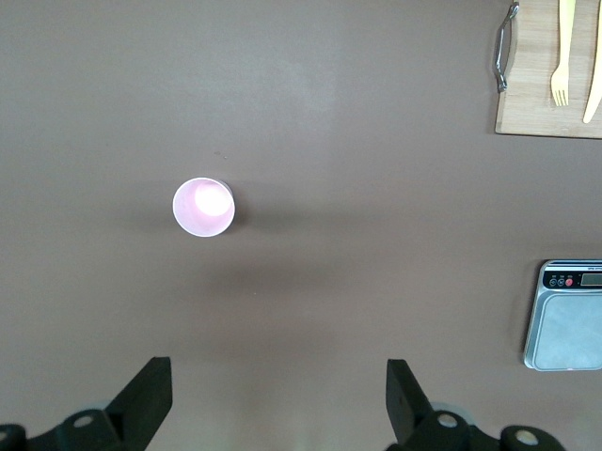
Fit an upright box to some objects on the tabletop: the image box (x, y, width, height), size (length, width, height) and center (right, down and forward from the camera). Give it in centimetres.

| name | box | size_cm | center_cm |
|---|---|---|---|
| pink cup | [172, 178, 63, 59] | [7.3, 7.0, 6.4] | [-13.2, -2.8, 50.6] |

